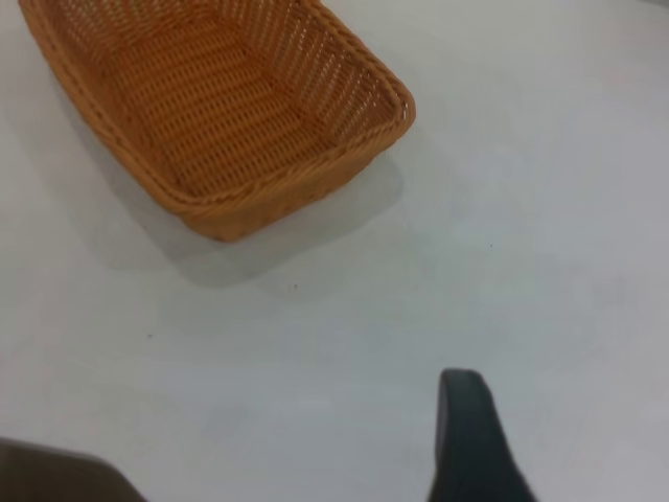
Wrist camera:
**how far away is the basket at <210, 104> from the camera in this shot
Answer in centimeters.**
55.6 cm from the camera.

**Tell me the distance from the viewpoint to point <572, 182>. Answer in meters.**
About 0.548 m.

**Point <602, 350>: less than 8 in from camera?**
no

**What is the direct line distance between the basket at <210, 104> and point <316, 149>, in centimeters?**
Roughly 10.3 cm.

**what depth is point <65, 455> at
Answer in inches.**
The camera is 16.1 in from point <65, 455>.

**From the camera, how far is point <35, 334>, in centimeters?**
Estimated at 44.8 cm.

